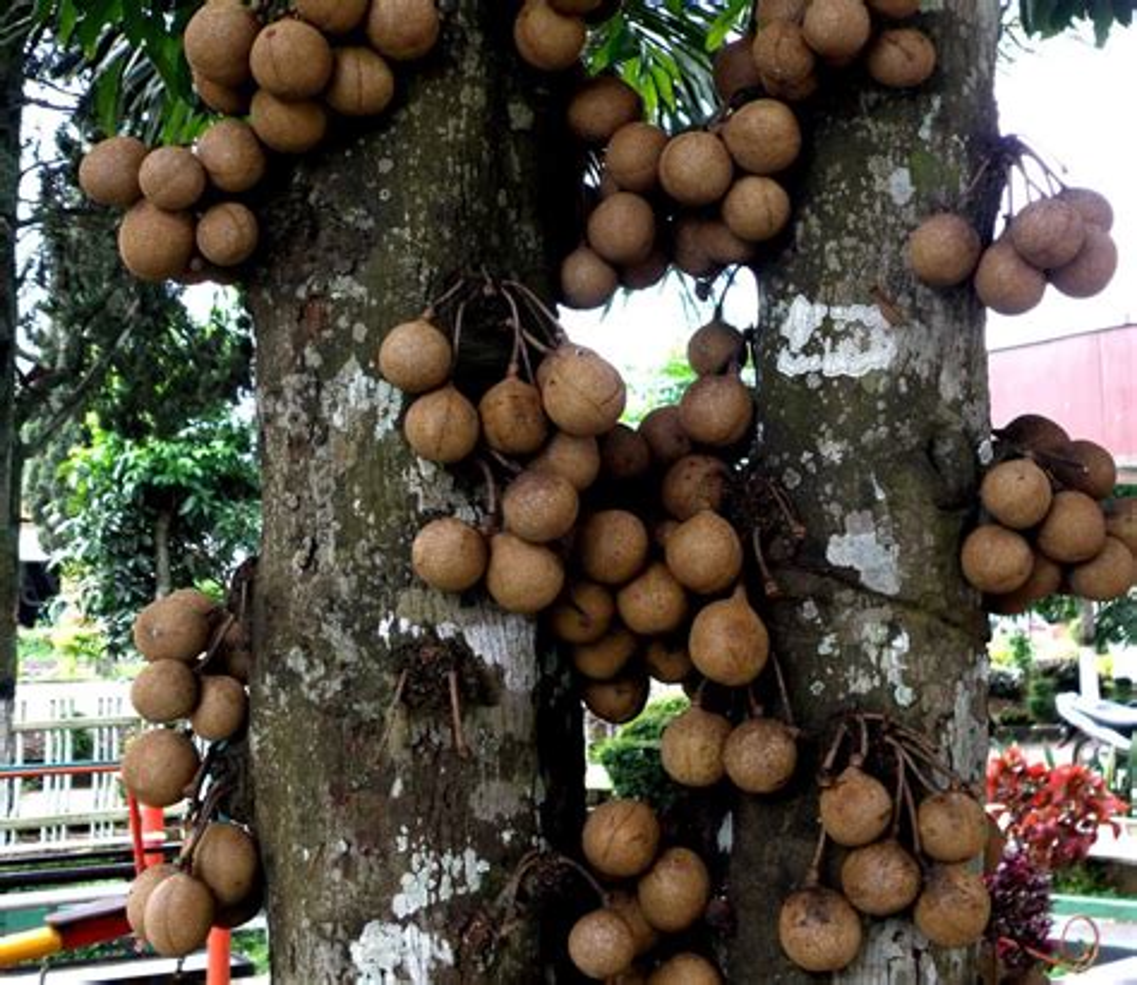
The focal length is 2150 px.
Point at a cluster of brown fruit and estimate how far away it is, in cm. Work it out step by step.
Position in the image: (886, 854)
Edges: (838, 969), (927, 741)
Size in pixels = sqrt((927 - 838)^2 + (969 - 741)^2) = 245 px
True size: about 16.1 cm
Distance = focal length * true size / size in pixels = 2150 * 16.1 / 245 = 141.3 cm
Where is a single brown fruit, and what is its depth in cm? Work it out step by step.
Position in the image: (730, 641)
Edges: (732, 686), (735, 590)
Size in pixels = sqrt((735 - 732)^2 + (686 - 590)^2) = 96 px
True size: about 6.5 cm
Distance = focal length * true size / size in pixels = 2150 * 6.5 / 96 = 145.6 cm
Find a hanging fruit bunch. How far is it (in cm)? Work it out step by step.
Position in the image: (181, 772)
Edges: (190, 590), (195, 950)
Size in pixels = sqrt((195 - 190)^2 + (950 - 590)^2) = 360 px
True size: about 25.6 cm
Distance = focal length * true size / size in pixels = 2150 * 25.6 / 360 = 152.9 cm
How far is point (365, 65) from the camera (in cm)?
147.3
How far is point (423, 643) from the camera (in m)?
1.43
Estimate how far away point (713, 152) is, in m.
1.54
